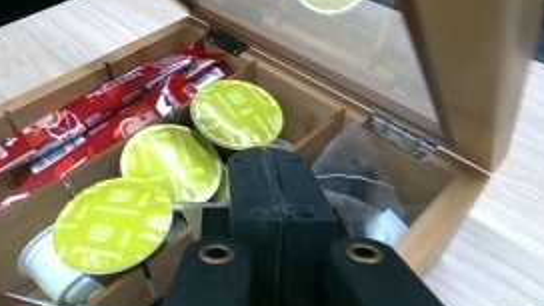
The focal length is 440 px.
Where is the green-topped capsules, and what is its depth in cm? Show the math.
Location: (171, 163)
Endpoints: (131, 139), (219, 186)
Span in the image = √((219 - 131)² + (186 - 139)²) = 100 px
Physical span ≈ 5.3 cm
Distance = focal length × physical span / span in the image = 440 × 5.3 / 100 = 23.3 cm
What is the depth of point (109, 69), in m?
0.288
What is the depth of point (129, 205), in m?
0.196
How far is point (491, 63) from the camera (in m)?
0.093
